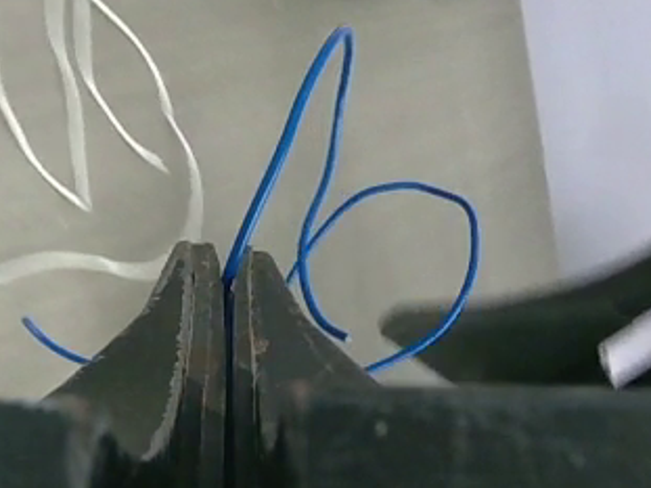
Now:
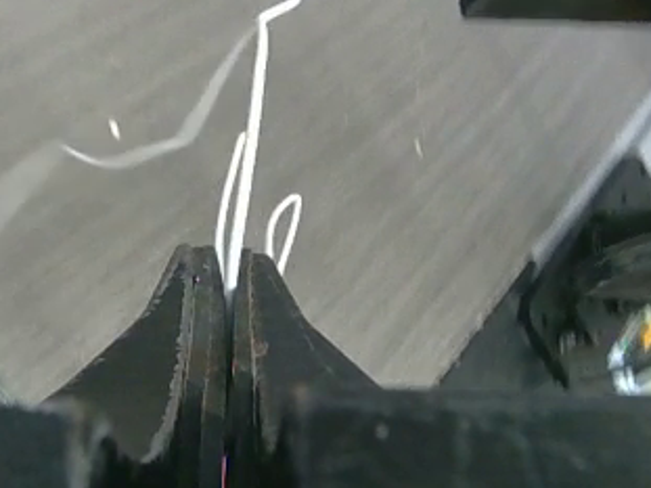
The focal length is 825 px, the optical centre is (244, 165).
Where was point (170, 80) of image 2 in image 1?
[18, 325]
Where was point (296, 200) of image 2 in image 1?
hidden
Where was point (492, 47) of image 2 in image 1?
[379, 315]
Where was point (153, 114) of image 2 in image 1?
out of view
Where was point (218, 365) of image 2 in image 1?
on the gripper
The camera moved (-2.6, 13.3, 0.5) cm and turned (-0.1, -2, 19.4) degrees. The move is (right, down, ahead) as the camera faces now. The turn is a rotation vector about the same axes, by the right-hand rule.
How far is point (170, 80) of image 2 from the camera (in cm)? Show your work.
Same point in image 1: (18, 325)
Lens distortion: small
With the camera's turn undone = (18, 325) rotated by (0.1, 2, -19.4) degrees = (113, 383)
Parallax in y = 383 - 80 = 303 px
Pixels from centre = 383 - 165 = 218 px
Depth = (focal length × move down - pixels from centre × move ahead) / parallax = (825 × 13.3 - 218 × 0.5) / 303 = (10972.5 - 109) / 303 = 10863.5 / 303 = 35.9 cm
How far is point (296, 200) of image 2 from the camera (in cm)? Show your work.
Same point in image 1: hidden, so can't triangulate
Estimated depth ≈ 38.4 cm
